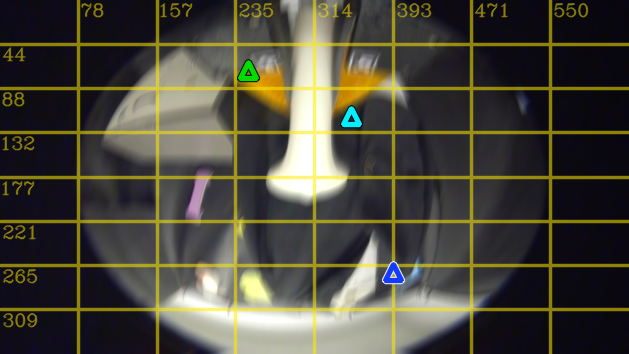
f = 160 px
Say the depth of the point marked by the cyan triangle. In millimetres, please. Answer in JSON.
{"estimate_mm": 283}
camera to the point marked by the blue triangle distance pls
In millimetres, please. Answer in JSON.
{"estimate_mm": 264}
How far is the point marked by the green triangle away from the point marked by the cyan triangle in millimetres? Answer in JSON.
{"estimate_mm": 258}
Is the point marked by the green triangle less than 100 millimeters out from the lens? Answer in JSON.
{"estimate": true}
